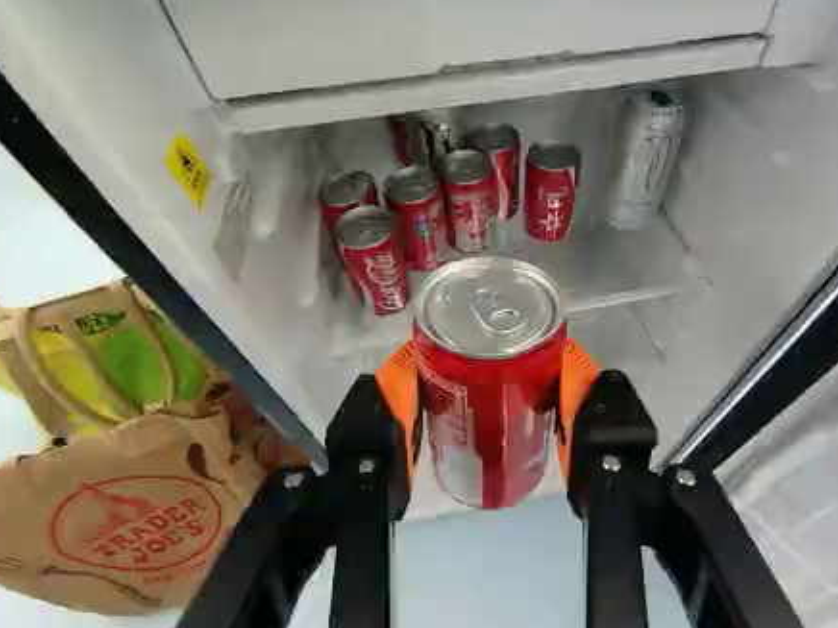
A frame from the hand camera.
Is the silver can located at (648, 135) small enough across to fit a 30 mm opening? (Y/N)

N

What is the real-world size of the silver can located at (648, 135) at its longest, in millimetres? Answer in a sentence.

Measured end to end, the silver can located at (648, 135) is approximately 148 mm.

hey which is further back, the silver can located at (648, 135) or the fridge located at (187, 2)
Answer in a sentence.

As for the silver can located at (648, 135) and the fridge located at (187, 2), the farther away is the silver can.

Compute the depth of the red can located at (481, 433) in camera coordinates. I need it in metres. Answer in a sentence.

Looking through the camera, the red can located at (481, 433) is about 0.160 m away.

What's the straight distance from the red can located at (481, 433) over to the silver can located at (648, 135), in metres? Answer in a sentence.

The red can located at (481, 433) and the silver can located at (648, 135) sit about 0.371 m from each other.

